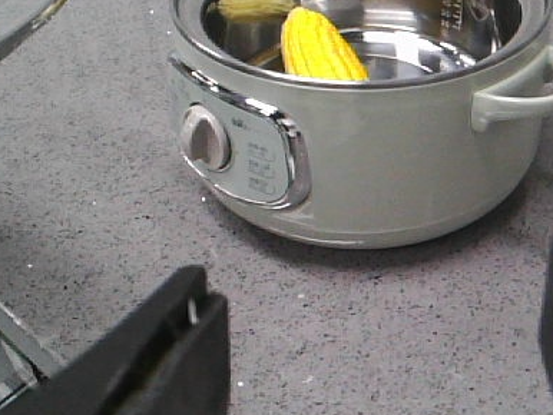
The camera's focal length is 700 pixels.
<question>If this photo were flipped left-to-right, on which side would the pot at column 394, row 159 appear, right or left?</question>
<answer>left</answer>
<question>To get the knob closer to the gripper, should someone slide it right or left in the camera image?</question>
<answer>right</answer>
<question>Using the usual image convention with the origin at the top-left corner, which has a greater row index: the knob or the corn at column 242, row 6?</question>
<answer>the knob</answer>
